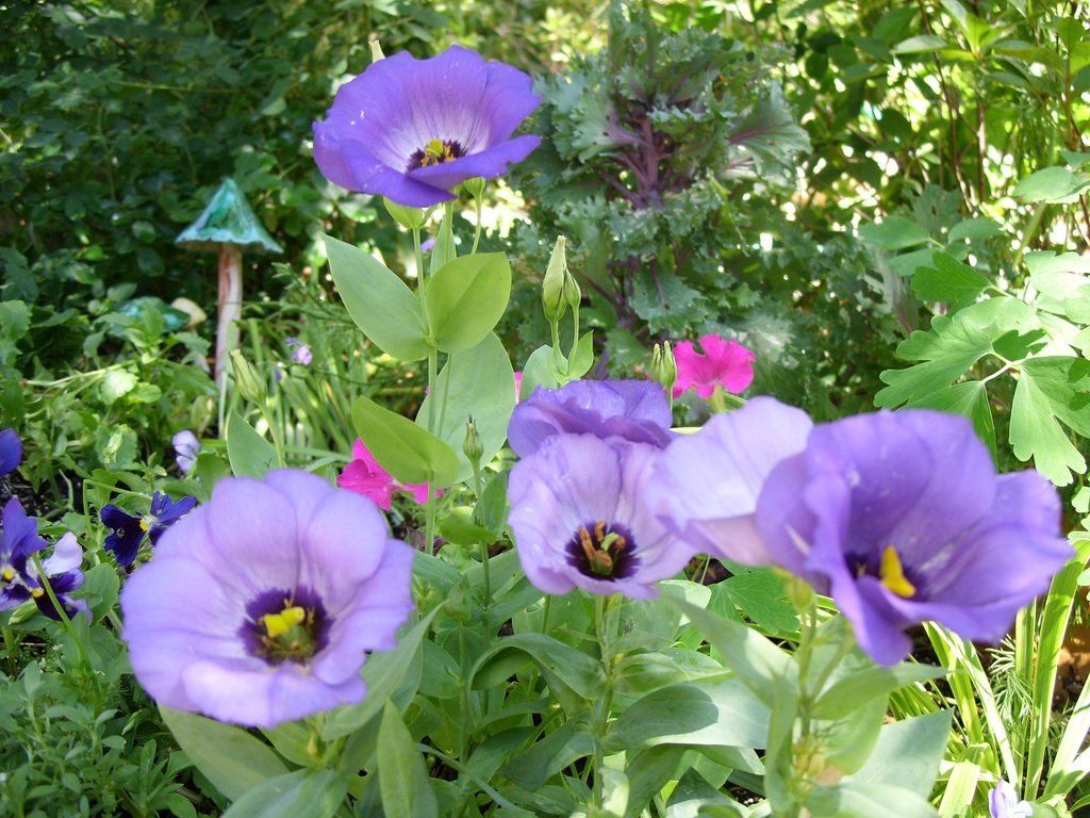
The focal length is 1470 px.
[request] How far away does the blue pansy flower @ x=141, y=526 sit from the point where this was shot?
(1) 108.4 cm
(2) 57.7 cm
[reply] 2
[request] Please compare the green leaf @ x=692, y=718 and the purple lisianthus flower @ x=911, y=527 and say which is nearer to the camera.
(1) the purple lisianthus flower
(2) the green leaf
[reply] 1
[request] What's the distance from my viewpoint to pixel x=159, y=647?
(1) 22.0 cm
(2) 40.1 cm
(3) 12.0 cm
(4) 73.0 cm
[reply] 2
[request] Judging from the image, how far is the blue pansy flower @ x=141, y=526 from the green leaf @ x=692, y=718?
(1) 24.1 cm
(2) 14.0 cm
(3) 41.5 cm
[reply] 1
[request] How far does pixel x=157, y=612 lie from the point of view of this shot?
(1) 40.5 cm
(2) 15.4 cm
(3) 24.9 cm
(4) 9.5 cm
[reply] 1
